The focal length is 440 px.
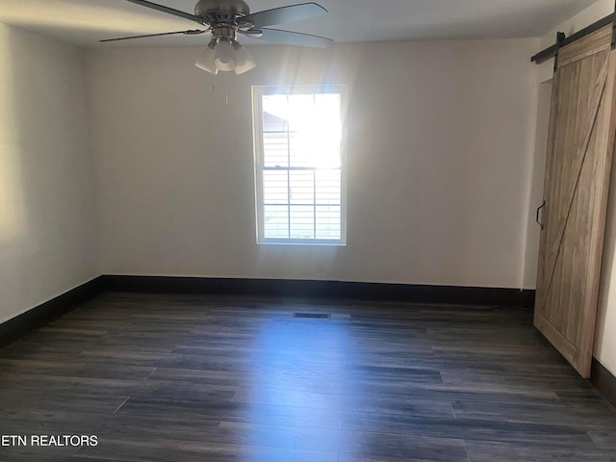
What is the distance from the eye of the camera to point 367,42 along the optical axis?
13.4ft

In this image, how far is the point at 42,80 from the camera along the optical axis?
3865mm

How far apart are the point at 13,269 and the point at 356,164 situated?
3110 millimetres

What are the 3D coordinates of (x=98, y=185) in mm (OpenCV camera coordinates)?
(-2203, -481, 4641)

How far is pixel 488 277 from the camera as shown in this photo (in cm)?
430

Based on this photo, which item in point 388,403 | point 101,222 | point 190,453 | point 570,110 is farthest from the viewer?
point 101,222

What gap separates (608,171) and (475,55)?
1.83m

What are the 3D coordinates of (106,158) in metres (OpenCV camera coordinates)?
(-2.10, -0.76, 4.59)

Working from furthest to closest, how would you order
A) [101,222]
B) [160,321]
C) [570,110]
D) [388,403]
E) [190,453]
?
[101,222] → [160,321] → [570,110] → [388,403] → [190,453]

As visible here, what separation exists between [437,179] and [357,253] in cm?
106

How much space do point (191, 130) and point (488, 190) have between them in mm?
2962

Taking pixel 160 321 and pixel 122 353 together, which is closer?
pixel 122 353

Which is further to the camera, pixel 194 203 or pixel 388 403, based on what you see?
pixel 194 203

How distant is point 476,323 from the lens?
12.7 ft

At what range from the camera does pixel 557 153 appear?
132 inches

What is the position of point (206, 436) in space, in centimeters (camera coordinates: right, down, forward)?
(-54, 110, 236)

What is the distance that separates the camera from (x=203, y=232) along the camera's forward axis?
15.1 feet

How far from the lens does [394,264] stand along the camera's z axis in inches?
174

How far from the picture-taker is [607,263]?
2.74 m

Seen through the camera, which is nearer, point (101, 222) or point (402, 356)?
point (402, 356)

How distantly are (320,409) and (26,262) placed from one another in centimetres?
281

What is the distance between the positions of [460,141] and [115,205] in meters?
3.55

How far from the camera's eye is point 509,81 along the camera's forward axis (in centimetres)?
398
